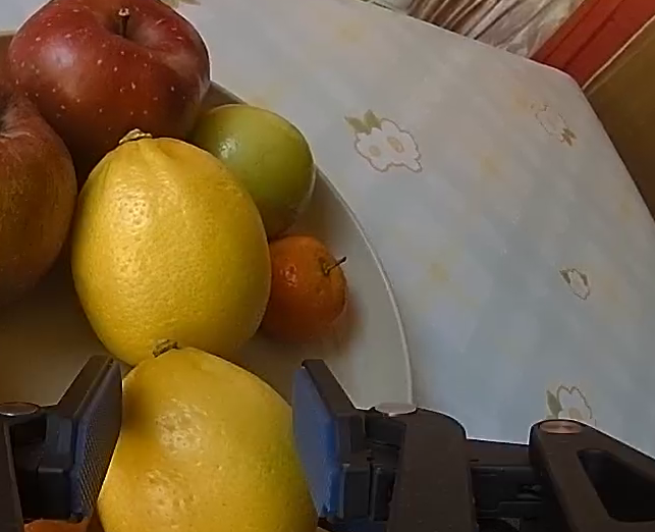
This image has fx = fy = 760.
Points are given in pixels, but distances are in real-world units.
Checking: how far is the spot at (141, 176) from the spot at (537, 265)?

267 mm

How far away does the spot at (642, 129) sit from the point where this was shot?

745 mm

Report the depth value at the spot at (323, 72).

373 mm

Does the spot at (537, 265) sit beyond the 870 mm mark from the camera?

No

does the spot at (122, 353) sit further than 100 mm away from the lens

Yes

